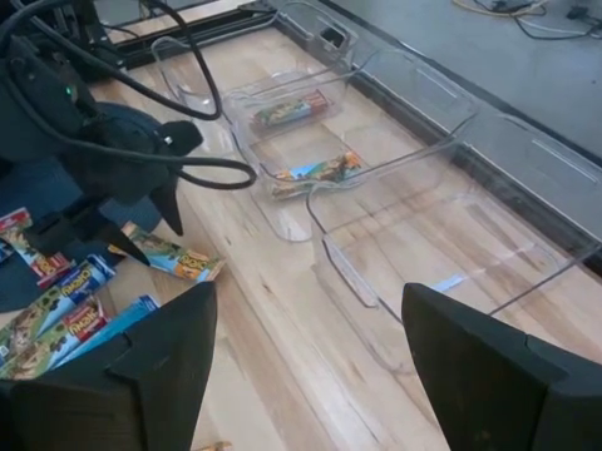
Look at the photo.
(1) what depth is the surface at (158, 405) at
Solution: That's 6.5cm.
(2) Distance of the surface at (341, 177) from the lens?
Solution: Somewhere near 51.4cm.
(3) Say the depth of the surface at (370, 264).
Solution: It's roughly 44.9cm from the lens.
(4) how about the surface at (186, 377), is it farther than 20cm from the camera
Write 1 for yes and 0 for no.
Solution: 0
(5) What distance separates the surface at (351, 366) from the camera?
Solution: Close to 37.6cm.
